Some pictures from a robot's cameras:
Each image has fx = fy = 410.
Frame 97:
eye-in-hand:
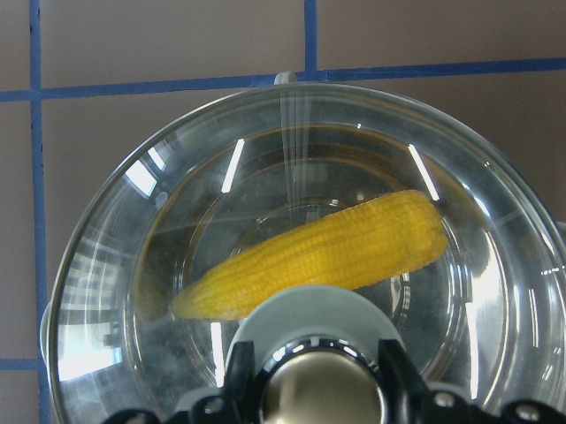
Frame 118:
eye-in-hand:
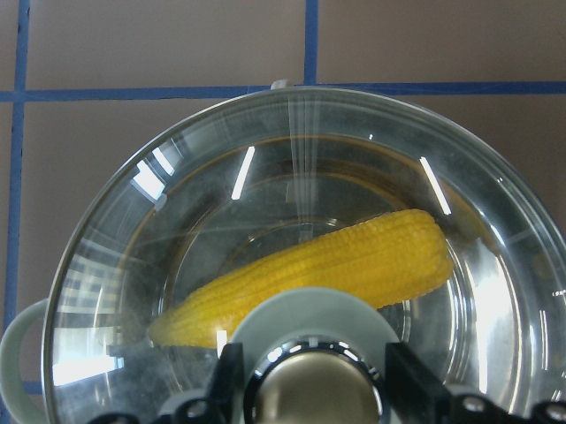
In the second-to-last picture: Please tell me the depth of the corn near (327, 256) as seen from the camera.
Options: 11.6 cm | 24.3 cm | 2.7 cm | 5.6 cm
24.3 cm
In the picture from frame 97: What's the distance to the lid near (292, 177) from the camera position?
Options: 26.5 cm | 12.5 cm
26.5 cm
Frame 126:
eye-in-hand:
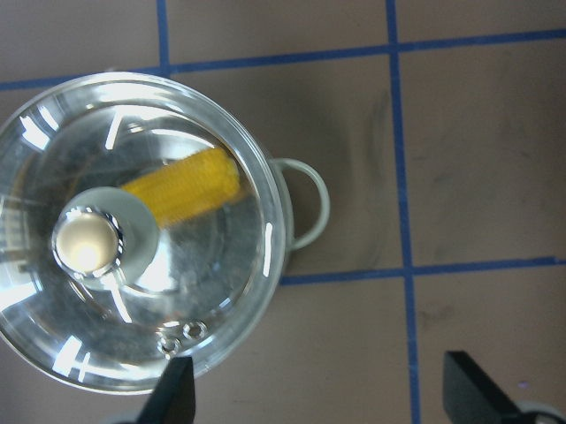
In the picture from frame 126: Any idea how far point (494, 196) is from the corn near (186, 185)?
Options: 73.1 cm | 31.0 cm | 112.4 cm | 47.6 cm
31.0 cm
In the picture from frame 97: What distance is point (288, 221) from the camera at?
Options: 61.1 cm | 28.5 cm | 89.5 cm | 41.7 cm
28.5 cm
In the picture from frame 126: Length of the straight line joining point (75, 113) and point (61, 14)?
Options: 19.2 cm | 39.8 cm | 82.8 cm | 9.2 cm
19.2 cm
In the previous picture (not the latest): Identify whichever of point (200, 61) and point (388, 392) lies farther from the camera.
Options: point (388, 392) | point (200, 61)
point (200, 61)
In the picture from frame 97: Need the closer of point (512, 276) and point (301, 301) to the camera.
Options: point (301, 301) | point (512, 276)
point (301, 301)
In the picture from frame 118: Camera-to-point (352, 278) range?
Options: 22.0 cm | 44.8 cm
22.0 cm
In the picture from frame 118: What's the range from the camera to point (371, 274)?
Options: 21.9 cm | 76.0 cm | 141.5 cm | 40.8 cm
21.9 cm
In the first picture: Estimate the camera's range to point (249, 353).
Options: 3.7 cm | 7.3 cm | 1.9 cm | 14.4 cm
14.4 cm
